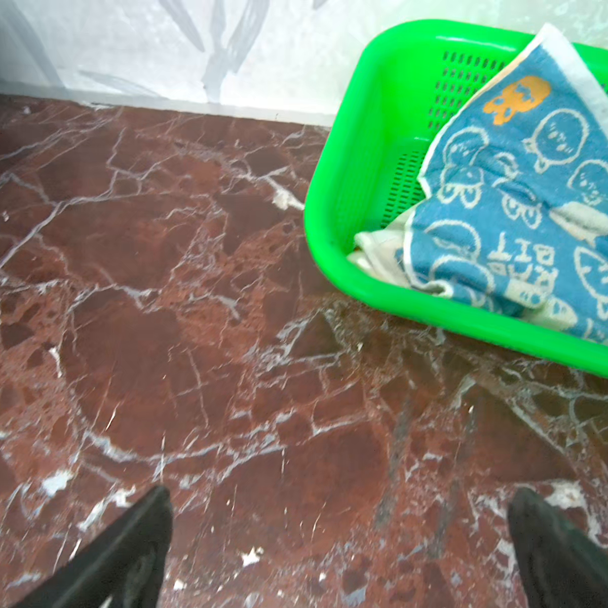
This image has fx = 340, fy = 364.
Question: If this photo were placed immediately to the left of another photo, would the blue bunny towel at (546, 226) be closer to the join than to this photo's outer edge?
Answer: yes

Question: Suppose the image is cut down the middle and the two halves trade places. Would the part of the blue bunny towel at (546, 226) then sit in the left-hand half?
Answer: yes

